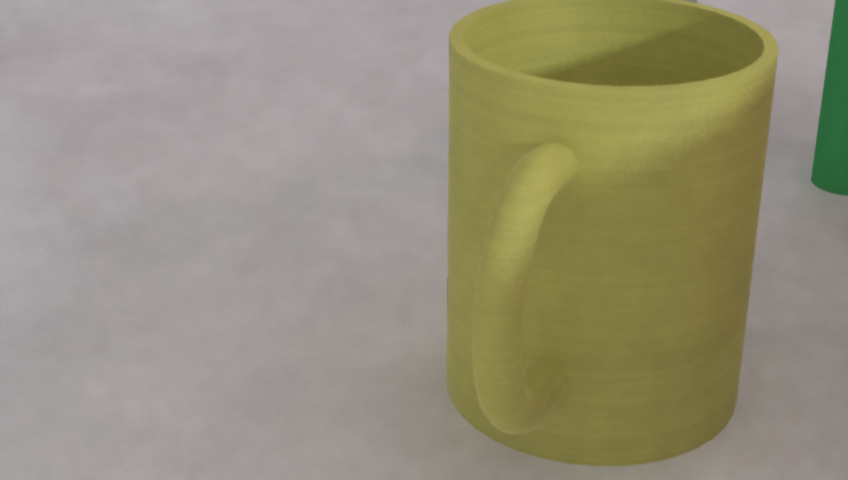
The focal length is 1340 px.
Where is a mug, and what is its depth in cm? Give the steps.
Pixel: (610, 225)
Endpoints: (448, 230), (756, 234)
Apparent span = sqrt((756 - 448)**2 + (234 - 230)**2) = 308 px
Real span ~ 6.9 cm
Depth = focal length * real span / apparent span = 1340 * 6.9 / 308 = 30.0 cm
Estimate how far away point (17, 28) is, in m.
0.613
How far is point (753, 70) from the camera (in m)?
0.279
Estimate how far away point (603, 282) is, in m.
0.286
